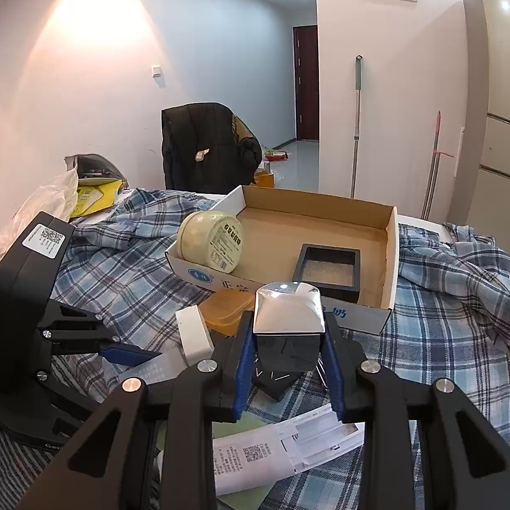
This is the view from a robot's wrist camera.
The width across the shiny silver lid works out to 3.0 cm.
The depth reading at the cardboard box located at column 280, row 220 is 37.3 cm.
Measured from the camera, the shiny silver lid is 11.3 cm away.
